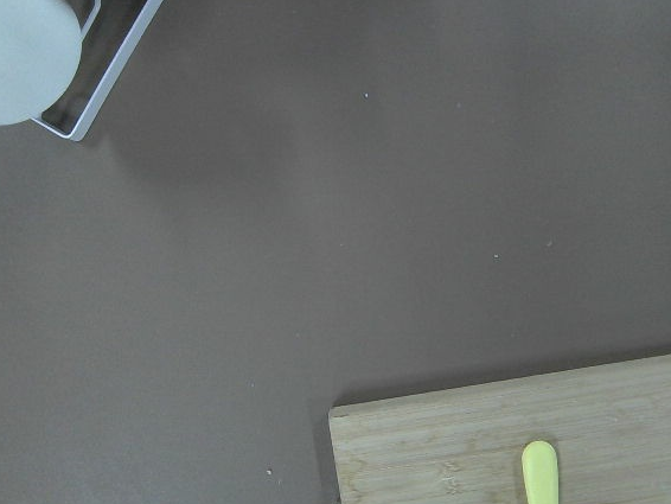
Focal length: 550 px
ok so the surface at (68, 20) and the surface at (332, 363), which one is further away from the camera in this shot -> The surface at (332, 363)
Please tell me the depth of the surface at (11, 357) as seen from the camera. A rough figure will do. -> About 38 centimetres
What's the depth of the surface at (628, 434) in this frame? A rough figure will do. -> About 35 centimetres
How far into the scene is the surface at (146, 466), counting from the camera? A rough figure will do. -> About 38 centimetres
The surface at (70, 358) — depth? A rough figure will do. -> About 38 centimetres
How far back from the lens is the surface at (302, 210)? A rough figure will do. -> About 37 centimetres
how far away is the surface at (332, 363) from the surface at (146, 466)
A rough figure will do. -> About 14 centimetres
